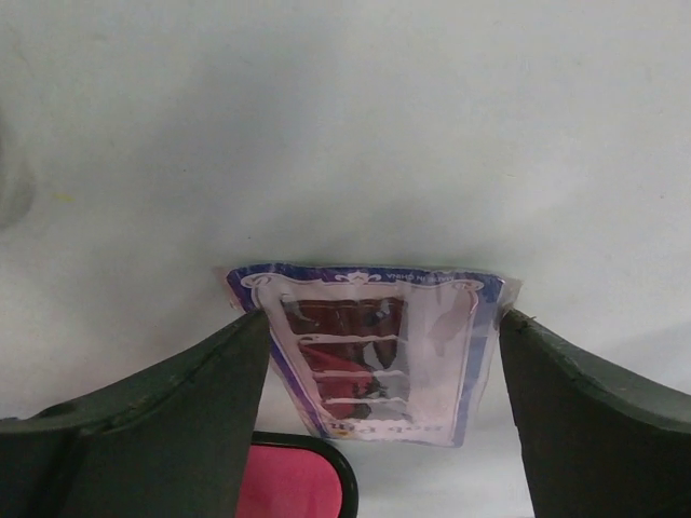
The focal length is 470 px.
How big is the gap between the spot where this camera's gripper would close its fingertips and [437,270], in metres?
0.027

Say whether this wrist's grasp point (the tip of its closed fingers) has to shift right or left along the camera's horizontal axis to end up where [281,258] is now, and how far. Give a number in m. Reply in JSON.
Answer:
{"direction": "left", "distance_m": 0.031}

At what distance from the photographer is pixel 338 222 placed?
11.9cm

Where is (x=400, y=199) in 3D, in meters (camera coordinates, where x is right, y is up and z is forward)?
(0.013, 0.014, 0.109)

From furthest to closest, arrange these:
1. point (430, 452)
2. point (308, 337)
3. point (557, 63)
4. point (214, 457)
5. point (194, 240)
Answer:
point (430, 452), point (308, 337), point (194, 240), point (214, 457), point (557, 63)

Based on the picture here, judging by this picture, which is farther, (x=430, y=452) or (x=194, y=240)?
(x=430, y=452)

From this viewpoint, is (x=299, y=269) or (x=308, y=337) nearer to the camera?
(x=299, y=269)

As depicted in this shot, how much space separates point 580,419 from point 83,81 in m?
0.114

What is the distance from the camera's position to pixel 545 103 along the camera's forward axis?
8.4 centimetres

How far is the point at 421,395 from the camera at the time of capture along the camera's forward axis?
19.4 cm

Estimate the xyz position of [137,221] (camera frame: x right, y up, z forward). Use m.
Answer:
(-0.055, 0.010, 0.128)

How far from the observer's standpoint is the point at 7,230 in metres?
0.138

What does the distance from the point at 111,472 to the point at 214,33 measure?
7.1 cm

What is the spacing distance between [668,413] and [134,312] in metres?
0.162

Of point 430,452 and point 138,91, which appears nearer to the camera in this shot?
point 138,91

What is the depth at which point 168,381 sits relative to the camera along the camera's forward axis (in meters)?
0.090

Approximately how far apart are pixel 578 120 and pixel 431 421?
0.168 m

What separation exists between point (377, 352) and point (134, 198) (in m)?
0.094

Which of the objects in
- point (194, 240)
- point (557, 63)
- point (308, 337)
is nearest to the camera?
point (557, 63)

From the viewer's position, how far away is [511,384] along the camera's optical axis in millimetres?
128

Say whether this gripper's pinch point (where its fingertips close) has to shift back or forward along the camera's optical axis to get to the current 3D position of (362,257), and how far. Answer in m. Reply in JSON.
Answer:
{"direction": "back", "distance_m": 0.019}

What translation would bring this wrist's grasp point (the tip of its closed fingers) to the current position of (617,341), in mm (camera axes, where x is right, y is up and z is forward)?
(82, -11, 4)

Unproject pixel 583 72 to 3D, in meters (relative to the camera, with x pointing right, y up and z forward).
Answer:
(0.042, 0.033, 0.078)

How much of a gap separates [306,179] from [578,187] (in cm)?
6.2

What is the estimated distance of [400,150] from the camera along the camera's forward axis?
0.098 m

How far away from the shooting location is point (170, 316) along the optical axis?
0.171 meters

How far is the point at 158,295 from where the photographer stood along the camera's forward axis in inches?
6.24
